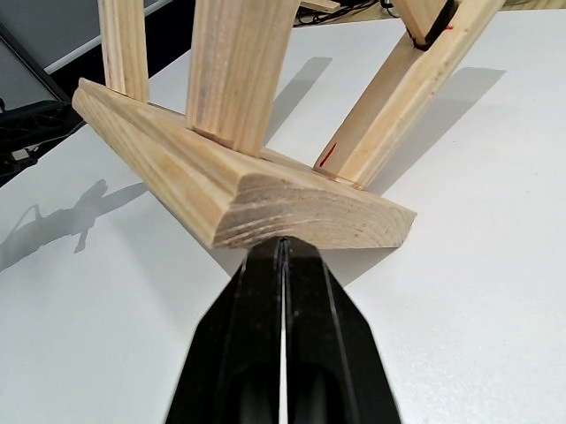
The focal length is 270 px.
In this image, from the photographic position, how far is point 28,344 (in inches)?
9.17

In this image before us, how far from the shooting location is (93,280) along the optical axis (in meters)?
0.26

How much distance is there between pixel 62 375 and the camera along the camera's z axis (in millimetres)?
201

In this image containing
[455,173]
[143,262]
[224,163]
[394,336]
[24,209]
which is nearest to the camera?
[224,163]

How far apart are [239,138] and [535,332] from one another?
0.16 metres

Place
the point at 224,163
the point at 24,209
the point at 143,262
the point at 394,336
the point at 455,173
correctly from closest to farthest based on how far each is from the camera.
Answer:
the point at 224,163, the point at 394,336, the point at 455,173, the point at 143,262, the point at 24,209

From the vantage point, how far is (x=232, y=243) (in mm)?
89

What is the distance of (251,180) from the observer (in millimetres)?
85

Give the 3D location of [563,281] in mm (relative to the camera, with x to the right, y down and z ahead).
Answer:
(142, 27, 133)

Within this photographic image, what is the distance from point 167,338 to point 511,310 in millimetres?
207

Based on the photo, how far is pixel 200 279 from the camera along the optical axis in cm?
21.3

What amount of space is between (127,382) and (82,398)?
37 millimetres

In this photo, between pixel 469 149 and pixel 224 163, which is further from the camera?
pixel 469 149

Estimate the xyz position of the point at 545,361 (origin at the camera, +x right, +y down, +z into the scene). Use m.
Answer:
(0.118, 0.060, 0.118)

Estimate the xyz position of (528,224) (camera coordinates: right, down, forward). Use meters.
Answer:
(0.143, -0.002, 0.156)

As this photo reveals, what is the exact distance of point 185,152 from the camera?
9.9 centimetres

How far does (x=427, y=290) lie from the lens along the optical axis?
0.15 m

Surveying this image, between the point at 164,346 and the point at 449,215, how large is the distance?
0.21 m

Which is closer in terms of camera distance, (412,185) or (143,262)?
(412,185)

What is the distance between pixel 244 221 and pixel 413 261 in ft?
0.40

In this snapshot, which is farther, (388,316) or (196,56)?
(388,316)

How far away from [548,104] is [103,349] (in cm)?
38.7

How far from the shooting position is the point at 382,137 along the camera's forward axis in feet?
0.54
